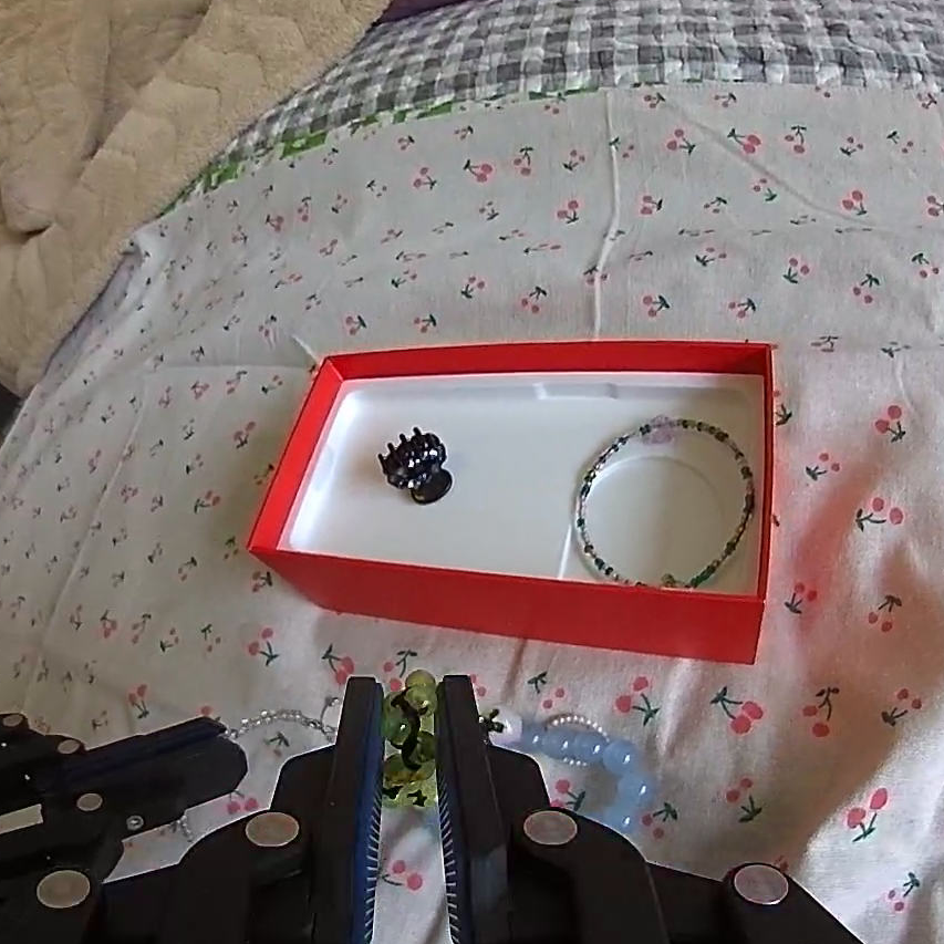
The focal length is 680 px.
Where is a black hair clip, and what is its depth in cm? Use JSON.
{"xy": [411, 466], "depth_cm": 24.1}
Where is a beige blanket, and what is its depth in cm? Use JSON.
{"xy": [97, 27], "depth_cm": 54.5}
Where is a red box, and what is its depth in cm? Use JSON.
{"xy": [564, 611], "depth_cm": 20.9}
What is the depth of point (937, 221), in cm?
23.8
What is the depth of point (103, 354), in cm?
51.3
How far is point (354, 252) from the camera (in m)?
0.390
